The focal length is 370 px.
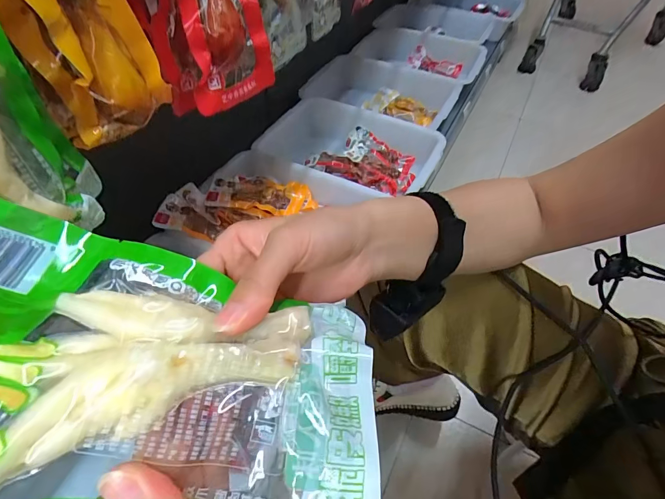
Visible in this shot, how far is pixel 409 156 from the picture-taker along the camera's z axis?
0.932 m

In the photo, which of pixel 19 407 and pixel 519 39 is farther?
pixel 519 39

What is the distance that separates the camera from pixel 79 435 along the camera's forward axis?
133 millimetres

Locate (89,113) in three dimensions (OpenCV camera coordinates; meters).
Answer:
(-0.208, -0.117, 0.318)

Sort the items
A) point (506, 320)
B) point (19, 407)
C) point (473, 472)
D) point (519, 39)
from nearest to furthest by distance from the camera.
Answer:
point (19, 407), point (506, 320), point (473, 472), point (519, 39)

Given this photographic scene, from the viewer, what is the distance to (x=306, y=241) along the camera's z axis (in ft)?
0.662

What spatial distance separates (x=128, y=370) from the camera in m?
0.146

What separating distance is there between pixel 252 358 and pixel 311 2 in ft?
1.860

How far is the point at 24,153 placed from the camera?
0.869 ft

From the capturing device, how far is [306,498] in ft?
0.534

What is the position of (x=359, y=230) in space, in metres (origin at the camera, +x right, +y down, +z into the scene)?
(0.016, -0.012, 0.228)

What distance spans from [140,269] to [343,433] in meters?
0.127

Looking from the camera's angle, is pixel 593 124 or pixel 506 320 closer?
pixel 506 320

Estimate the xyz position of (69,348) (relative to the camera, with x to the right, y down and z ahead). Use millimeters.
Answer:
(-106, 40, 150)

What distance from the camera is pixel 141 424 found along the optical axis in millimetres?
143

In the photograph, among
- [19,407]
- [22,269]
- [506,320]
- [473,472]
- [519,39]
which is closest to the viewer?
[19,407]

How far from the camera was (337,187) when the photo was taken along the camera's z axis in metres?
0.768

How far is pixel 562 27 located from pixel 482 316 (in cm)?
163.8

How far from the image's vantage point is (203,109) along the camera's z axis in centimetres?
42.7

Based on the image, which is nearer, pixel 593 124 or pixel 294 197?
pixel 294 197

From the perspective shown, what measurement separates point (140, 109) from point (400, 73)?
3.078 feet

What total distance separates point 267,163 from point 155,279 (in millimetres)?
665

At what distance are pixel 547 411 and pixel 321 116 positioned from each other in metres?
0.761
